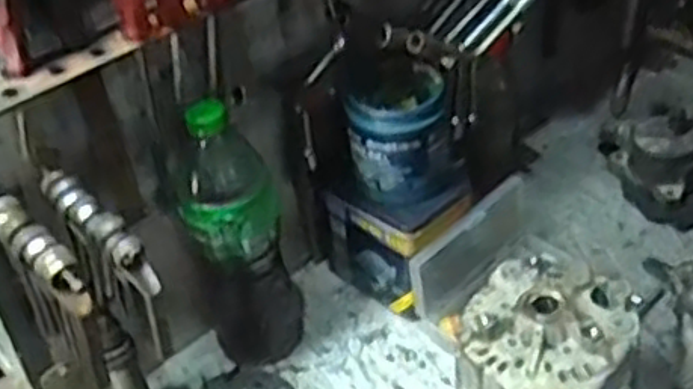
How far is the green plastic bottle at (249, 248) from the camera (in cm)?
76.6
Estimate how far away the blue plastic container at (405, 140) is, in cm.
79.8
